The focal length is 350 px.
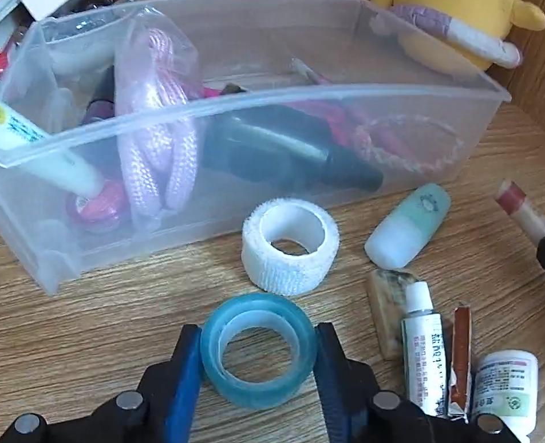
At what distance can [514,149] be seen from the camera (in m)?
0.27

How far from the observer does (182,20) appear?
21.4 cm

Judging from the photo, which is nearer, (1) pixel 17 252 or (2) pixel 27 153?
(2) pixel 27 153

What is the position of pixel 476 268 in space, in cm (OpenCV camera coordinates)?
(11.4, 2.4, 17.2)

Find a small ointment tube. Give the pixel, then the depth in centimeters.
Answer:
[423, 345], 11.4 centimeters

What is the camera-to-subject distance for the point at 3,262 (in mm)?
141

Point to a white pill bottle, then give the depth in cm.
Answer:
(506, 386), 10.2 cm

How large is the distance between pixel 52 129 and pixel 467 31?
0.34m

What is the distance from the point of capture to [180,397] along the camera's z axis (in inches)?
3.09

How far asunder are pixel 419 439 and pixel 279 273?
0.08 meters

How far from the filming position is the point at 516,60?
0.26 meters

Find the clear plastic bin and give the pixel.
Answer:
(202, 122)

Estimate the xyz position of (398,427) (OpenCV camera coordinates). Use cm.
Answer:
(2.9, 4.5, 6.5)

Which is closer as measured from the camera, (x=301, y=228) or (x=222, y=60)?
(x=301, y=228)

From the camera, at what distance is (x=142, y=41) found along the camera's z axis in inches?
6.22

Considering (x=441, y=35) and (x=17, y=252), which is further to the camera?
(x=441, y=35)

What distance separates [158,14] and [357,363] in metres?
0.19

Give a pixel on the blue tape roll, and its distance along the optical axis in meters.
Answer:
[257, 351], 0.132 meters

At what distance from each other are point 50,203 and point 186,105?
0.189 feet

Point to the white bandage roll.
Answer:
(289, 245)

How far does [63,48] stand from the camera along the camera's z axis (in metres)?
0.19

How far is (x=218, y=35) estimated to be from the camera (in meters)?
0.23
